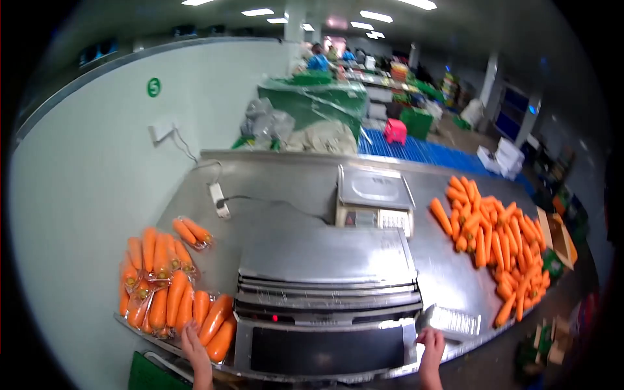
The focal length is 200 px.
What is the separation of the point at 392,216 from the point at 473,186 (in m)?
0.760

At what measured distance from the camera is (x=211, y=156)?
108.3 cm

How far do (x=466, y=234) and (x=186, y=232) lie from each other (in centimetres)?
122.3

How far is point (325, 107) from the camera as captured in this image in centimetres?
210.9

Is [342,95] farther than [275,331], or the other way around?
[342,95]

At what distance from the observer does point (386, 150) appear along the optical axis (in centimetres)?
253.0

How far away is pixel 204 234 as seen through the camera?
2.277 feet

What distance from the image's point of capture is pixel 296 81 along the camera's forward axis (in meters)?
1.975

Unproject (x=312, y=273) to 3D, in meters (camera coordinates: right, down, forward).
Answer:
(-0.009, 0.193, 0.470)

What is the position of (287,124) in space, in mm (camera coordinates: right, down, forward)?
(-284, -715, 1931)

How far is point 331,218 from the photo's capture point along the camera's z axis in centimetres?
80.4

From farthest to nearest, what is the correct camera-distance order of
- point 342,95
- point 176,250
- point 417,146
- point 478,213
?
1. point 417,146
2. point 342,95
3. point 478,213
4. point 176,250

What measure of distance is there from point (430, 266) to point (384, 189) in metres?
0.387

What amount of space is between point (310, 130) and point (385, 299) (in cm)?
176.6

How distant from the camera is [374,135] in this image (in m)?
2.646

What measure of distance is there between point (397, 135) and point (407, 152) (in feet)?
0.941

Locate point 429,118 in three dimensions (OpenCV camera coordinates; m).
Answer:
(2.081, -1.414, 3.067)

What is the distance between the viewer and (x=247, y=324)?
1.336ft

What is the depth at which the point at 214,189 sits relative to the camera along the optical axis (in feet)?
2.888

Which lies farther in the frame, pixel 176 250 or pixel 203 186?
pixel 203 186

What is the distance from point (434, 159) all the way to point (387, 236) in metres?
2.691

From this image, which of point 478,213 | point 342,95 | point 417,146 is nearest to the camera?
point 478,213
